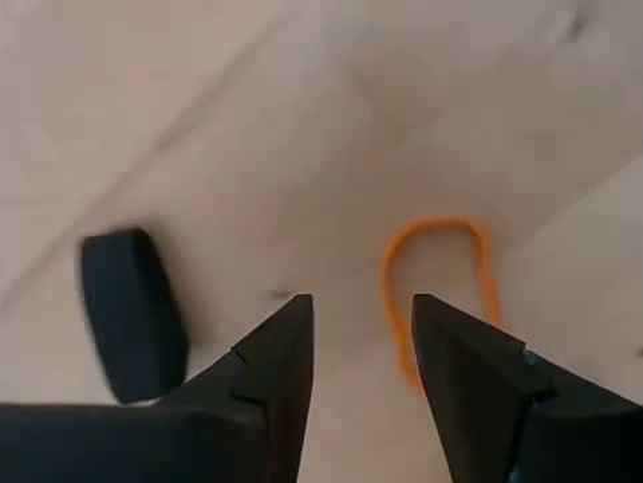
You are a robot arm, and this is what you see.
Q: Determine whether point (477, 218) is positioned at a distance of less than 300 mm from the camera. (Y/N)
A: Y.
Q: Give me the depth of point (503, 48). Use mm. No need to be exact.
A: 115
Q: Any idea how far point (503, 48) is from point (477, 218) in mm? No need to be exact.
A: 46
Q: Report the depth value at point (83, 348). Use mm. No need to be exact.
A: 154
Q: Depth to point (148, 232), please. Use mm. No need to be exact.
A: 138
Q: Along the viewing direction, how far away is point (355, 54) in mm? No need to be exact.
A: 118
